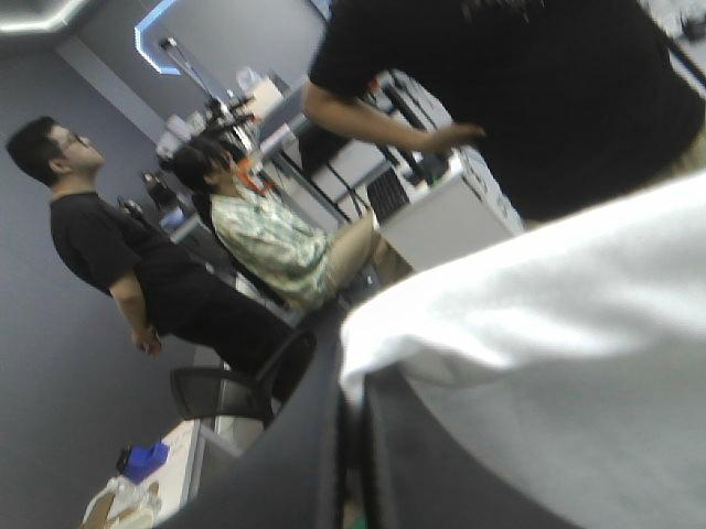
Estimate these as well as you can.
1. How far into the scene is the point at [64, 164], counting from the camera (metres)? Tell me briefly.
Looks like 1.71m.
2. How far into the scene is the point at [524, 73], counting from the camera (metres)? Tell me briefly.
Looks like 0.82m.
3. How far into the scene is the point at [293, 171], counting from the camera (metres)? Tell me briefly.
Looks like 2.83m.
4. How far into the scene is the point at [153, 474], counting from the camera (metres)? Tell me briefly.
Looks like 1.95m.
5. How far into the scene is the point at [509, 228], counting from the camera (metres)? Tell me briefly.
Looks like 2.04m.
